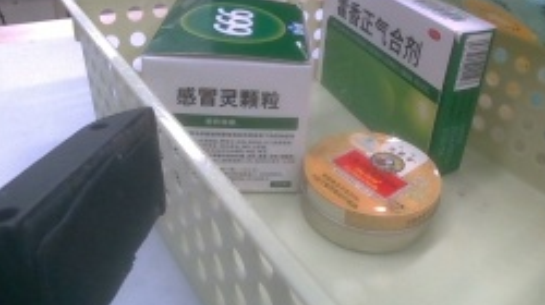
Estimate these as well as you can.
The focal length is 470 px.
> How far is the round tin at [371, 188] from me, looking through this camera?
0.227 m
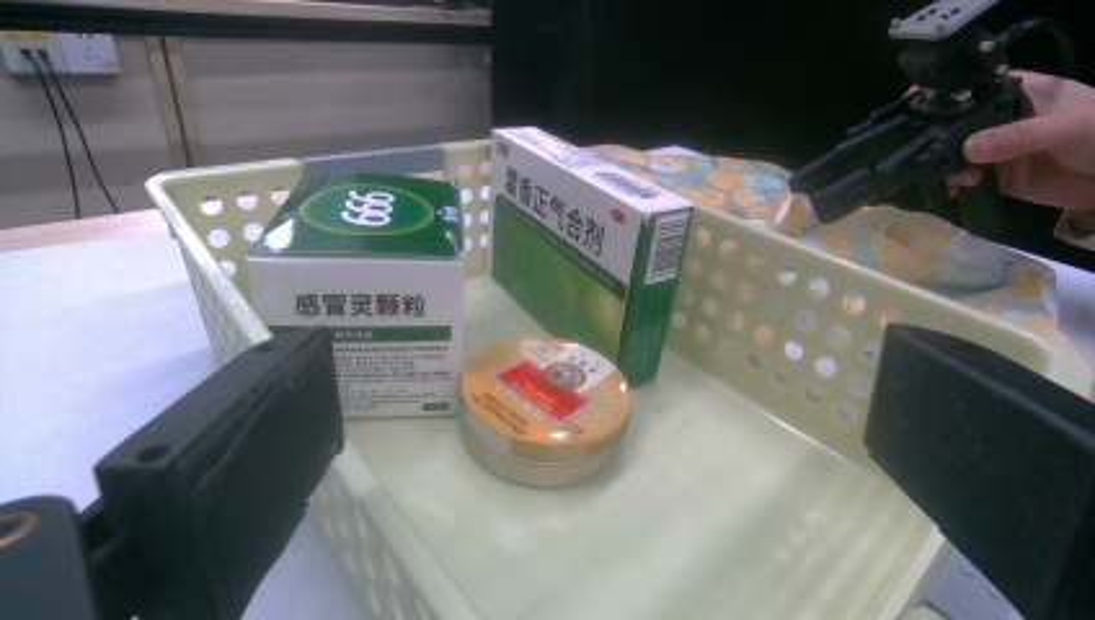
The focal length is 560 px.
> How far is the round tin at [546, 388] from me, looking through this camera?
0.230 m
